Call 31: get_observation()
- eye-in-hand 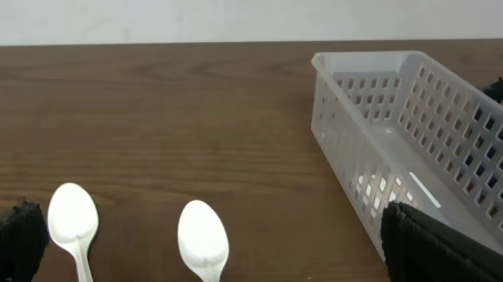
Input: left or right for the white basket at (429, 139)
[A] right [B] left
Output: A
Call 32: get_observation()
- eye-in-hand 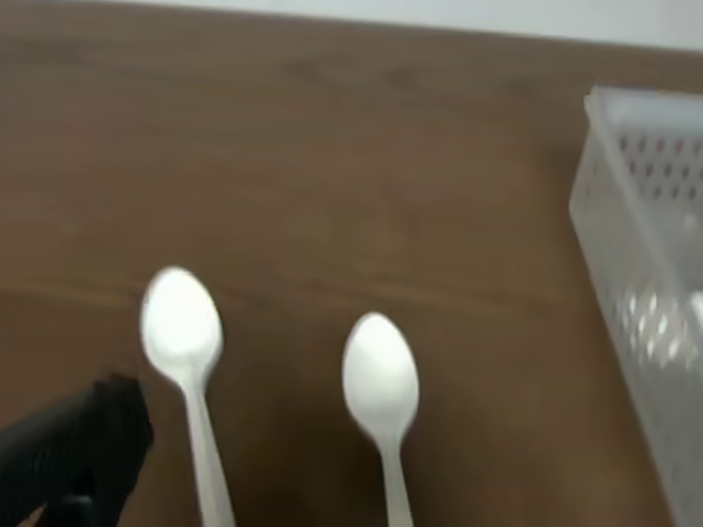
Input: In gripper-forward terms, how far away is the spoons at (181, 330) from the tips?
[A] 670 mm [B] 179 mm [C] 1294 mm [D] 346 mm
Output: B
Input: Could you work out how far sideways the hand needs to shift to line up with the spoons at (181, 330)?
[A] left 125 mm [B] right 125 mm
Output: A
